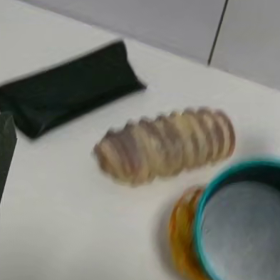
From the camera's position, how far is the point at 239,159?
526 mm

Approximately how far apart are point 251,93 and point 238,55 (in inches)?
2.06

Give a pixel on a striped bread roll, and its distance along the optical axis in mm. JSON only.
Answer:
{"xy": [165, 143], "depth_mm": 471}

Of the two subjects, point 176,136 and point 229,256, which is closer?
point 229,256

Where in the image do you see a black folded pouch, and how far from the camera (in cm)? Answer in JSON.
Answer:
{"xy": [69, 87], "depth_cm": 52.7}

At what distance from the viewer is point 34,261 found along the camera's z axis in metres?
0.411

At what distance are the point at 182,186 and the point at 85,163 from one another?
106mm

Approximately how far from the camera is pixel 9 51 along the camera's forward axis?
60.7cm

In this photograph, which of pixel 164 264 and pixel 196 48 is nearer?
pixel 164 264

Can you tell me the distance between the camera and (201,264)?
37.1 centimetres

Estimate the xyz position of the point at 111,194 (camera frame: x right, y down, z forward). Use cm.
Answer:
(-2.9, 5.6, 47.0)

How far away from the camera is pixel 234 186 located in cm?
40.1

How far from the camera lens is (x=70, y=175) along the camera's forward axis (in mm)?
482

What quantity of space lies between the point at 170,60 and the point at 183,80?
1.70 inches

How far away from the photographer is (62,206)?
0.454 m

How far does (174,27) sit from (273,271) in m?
0.357

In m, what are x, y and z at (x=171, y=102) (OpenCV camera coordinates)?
(0.040, -0.046, 0.575)

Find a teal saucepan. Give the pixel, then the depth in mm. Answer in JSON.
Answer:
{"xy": [265, 240], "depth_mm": 388}

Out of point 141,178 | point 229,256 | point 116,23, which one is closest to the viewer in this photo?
point 229,256

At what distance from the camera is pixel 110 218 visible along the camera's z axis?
0.450m
